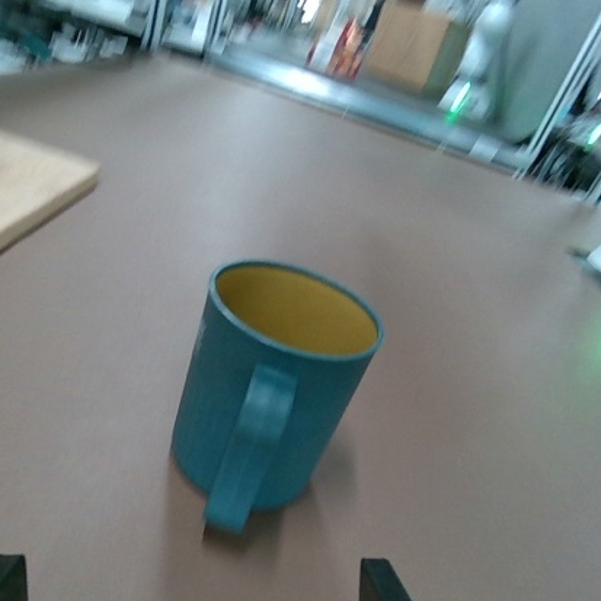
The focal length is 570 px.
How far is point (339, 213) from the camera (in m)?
0.726
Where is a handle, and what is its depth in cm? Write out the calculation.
Position in the image: (248, 459)
Endpoints: (229, 442), (273, 458)
Span in the image = √((273 − 229)² + (458 − 442)²) = 47 px
Physical span ≈ 1.8 cm
Distance = focal length × physical span / span in the image = 570 × 1.8 / 47 = 21.8 cm
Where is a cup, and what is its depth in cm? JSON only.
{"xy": [267, 408], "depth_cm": 21.1}
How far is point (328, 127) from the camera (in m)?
1.231
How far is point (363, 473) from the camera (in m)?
0.317
